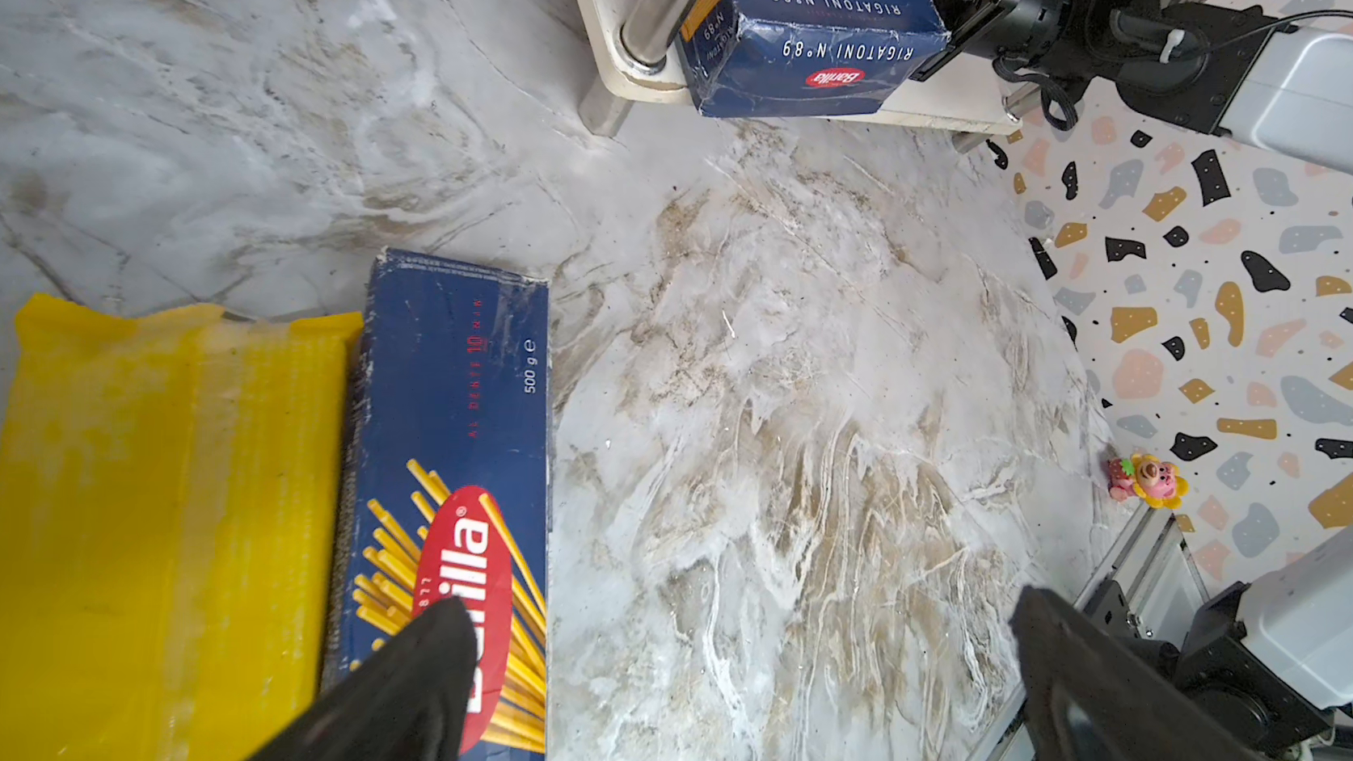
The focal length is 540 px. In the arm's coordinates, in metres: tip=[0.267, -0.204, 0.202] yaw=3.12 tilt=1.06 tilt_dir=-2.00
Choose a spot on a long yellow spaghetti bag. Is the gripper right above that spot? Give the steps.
Long yellow spaghetti bag: at (162, 494)
Where the gripper would land: (516, 611)
Offset right in the picture ≈ -0.112 m
Offset up in the picture ≈ 0.032 m
Picture right, in the arm's axes = (cos(yaw), sin(yaw)) = (cos(3.12), sin(3.12)) = (-1.000, 0.022)
Picture up, in the arm's axes = (-sin(yaw), cos(yaw)) = (-0.022, -1.000)
Move = offset right × picture right + offset up × picture up = -0.112 × (-1.000, 0.022) + 0.032 × (-0.022, -1.000) = (0.111, -0.034) m
Goal = tip + move = (0.267, -0.204) + (0.111, -0.034) = (0.378, -0.238) m
Length of the move = √(0.111² + (-0.034)²) = 0.116 m
Lined up (within 0.02 m)? 0.116 ≥ 0.02, so no
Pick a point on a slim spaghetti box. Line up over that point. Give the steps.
Slim spaghetti box: at (443, 518)
Where the gripper would land: (516, 611)
Offset right in the picture ≈ -0.032 m
Offset up in the picture ≈ 0.029 m
Picture right, in the arm's axes = (cos(yaw), sin(yaw)) = (cos(3.12), sin(3.12)) = (-1.000, 0.022)
Picture up, in the arm's axes = (-sin(yaw), cos(yaw)) = (-0.022, -1.000)
Move = offset right × picture right + offset up × picture up = -0.032 × (-1.000, 0.022) + 0.029 × (-0.022, -1.000) = (0.031, -0.030) m
Goal = tip + move = (0.267, -0.204) + (0.031, -0.030) = (0.298, -0.234) m
Length of the move = √(0.031² + (-0.030)²) = 0.043 m
Lined up already (within 0.02 m)? 0.043 ≥ 0.02, so no
